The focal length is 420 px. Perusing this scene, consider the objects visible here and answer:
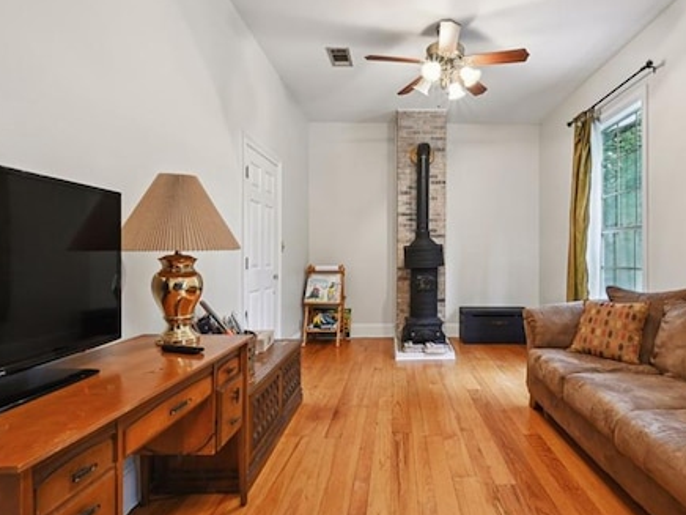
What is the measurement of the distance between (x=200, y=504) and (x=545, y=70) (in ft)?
14.2

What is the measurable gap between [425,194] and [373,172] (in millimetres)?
894

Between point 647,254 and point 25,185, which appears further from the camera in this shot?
point 647,254

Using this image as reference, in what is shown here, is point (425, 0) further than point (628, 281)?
No

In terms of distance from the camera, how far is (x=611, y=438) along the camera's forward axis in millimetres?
1762

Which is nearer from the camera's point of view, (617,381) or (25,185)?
(25,185)

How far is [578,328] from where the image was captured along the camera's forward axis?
2861 millimetres

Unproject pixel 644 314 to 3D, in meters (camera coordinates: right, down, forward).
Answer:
(1.95, 0.37, 2.46)

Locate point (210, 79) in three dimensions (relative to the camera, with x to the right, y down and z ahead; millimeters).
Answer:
(-816, -1134, 2820)

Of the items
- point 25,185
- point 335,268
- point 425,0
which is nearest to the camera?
point 25,185

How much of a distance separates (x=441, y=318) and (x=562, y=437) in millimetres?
2782

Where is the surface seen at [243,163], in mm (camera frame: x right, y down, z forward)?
(-740, -735, 3406)

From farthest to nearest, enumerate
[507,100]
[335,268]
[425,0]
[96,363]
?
1. [335,268]
2. [507,100]
3. [425,0]
4. [96,363]

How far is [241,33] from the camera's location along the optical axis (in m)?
3.32

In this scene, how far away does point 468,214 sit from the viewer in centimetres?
566

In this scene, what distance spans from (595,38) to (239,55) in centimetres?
286

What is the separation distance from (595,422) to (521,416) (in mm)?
956

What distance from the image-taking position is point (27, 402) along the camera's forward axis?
1222 millimetres

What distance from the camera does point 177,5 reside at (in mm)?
2403

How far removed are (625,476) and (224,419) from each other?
5.72ft

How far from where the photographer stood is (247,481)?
6.72 ft

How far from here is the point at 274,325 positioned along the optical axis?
4.39 metres

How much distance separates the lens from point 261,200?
398 cm
